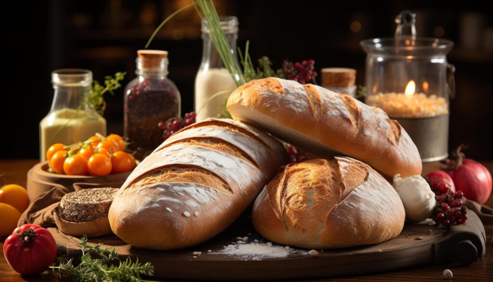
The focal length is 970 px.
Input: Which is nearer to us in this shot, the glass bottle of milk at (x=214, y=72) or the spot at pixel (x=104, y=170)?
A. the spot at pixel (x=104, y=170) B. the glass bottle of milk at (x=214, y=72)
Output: A. the spot at pixel (x=104, y=170)
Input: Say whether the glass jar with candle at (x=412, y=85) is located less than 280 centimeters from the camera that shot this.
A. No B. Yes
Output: B. Yes
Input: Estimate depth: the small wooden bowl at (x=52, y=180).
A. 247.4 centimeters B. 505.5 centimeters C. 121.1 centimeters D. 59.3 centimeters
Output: C. 121.1 centimeters
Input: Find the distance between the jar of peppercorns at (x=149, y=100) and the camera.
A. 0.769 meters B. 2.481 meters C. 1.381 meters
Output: C. 1.381 meters
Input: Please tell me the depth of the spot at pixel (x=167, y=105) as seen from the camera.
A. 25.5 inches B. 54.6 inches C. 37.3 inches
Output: B. 54.6 inches
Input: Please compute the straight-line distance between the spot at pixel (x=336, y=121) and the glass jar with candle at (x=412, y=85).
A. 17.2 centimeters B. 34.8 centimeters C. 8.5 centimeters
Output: B. 34.8 centimeters
